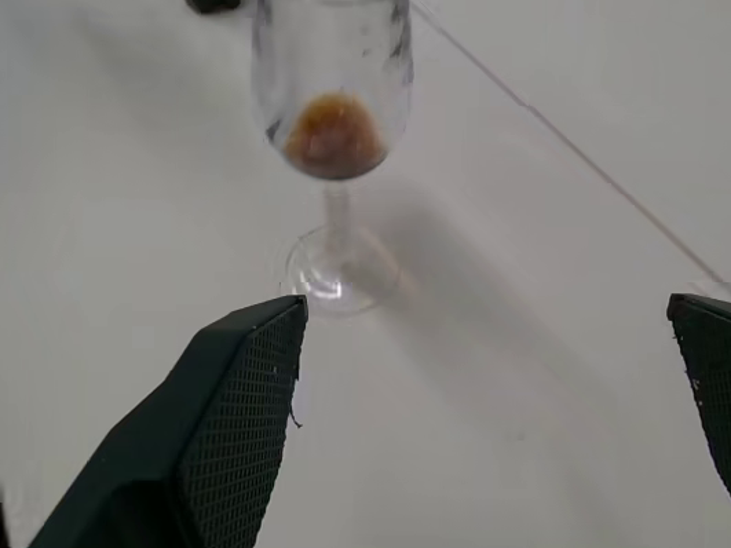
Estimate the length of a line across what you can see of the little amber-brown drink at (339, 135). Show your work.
True size: about 4.0 cm
Edge pixels: (289, 161), (372, 119)
Apparent size = sqrt((372 - 289)^2 + (161 - 119)^2) = 93 px
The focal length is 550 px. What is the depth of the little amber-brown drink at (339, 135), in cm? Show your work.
Distance from the camera = focal length * true size / apparent size = 550 * 4.0 / 93 = 23.7 cm
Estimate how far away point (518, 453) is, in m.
0.265
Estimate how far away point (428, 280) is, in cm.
33.0
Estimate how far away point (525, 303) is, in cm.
32.6
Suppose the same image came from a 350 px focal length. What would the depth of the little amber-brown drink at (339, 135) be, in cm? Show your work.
Distance from the camera = focal length * true size / apparent size = 350 * 4.0 / 93 = 15.1 cm
